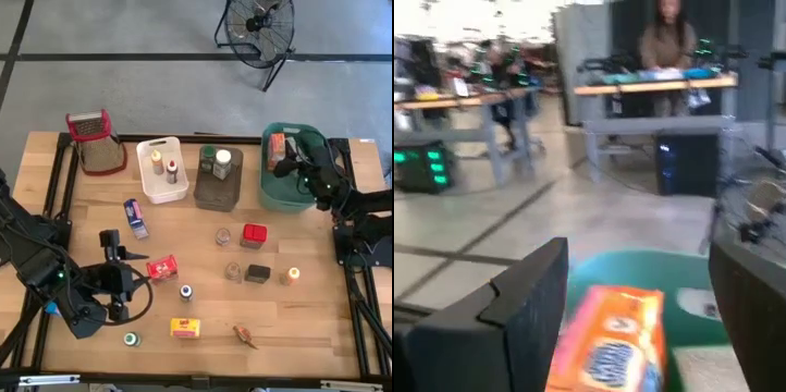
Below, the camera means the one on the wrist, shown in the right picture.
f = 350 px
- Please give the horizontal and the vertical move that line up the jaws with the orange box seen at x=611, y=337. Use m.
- 0.010 m to the left, 0.054 m down
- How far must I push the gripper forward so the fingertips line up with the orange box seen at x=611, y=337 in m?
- Approx. 0.022 m
